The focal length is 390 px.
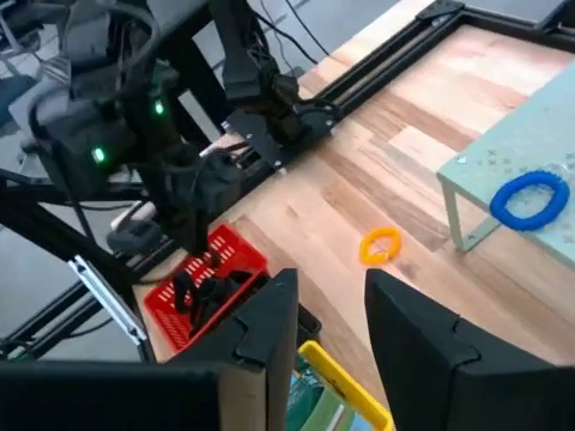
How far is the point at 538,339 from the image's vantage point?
36.5cm

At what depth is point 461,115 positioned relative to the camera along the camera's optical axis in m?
0.56

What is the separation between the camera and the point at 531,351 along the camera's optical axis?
362mm

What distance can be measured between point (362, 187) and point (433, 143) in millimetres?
119

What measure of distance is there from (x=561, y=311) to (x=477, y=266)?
3.46 inches

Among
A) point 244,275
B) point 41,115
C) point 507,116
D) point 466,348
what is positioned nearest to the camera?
point 466,348

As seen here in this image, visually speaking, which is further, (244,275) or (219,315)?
(244,275)

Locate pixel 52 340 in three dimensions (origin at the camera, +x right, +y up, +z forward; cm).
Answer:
(-37.1, -19.8, 61.7)

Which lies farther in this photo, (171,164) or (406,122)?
(406,122)

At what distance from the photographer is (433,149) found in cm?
54.7

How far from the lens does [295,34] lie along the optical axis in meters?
2.67

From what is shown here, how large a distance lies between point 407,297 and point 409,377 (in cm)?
1.7

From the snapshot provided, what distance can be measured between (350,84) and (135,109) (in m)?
0.44

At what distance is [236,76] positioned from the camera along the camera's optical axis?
1.787ft

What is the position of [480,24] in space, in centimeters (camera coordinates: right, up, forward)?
(32.8, 32.4, 65.1)

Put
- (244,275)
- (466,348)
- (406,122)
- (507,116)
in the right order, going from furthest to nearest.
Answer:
1. (406,122)
2. (244,275)
3. (507,116)
4. (466,348)

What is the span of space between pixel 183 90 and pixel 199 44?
0.362ft

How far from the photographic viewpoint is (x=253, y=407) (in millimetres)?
53

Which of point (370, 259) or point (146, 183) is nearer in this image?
point (146, 183)

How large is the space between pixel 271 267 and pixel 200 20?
0.63 metres

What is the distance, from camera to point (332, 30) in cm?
252.1

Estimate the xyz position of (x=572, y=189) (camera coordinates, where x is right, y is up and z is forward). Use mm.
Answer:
(219, 20, 293)

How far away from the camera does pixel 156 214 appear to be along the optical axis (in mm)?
421
